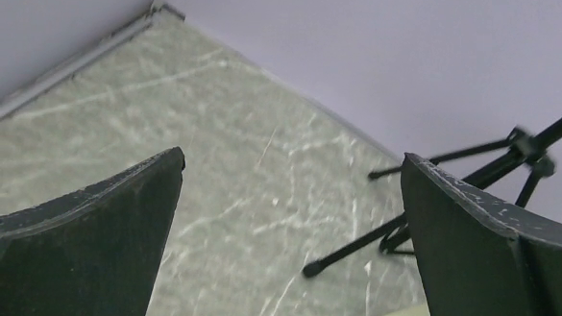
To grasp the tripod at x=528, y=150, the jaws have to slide right.
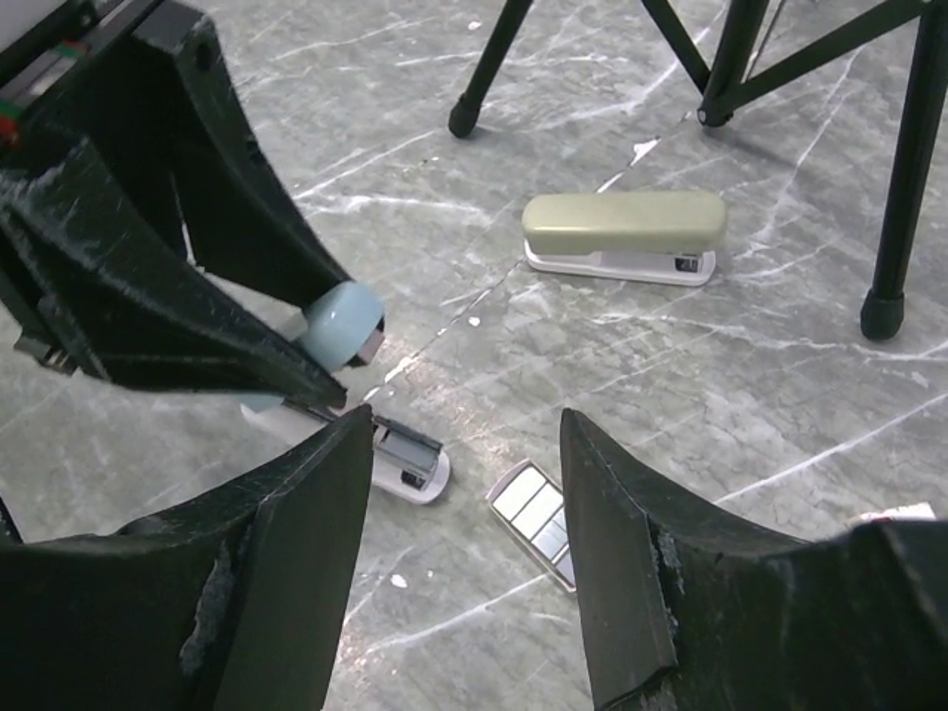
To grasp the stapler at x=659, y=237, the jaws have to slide right.
